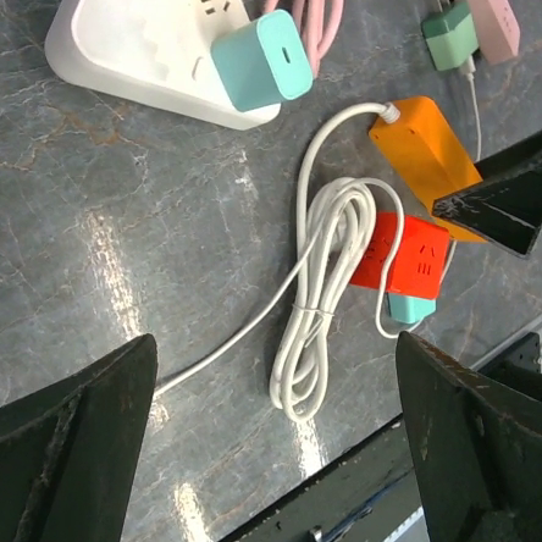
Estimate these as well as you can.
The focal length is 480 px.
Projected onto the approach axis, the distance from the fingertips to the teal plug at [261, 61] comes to 159 millimeters.
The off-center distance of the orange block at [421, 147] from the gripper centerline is 114 millimeters to the right.
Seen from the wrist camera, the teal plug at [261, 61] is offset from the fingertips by 8 millimeters to the left.
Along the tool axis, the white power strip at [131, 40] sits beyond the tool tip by 155 millimeters.
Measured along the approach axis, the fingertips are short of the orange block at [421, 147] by 240 millimeters.
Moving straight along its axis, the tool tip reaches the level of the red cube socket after 158 millimeters.
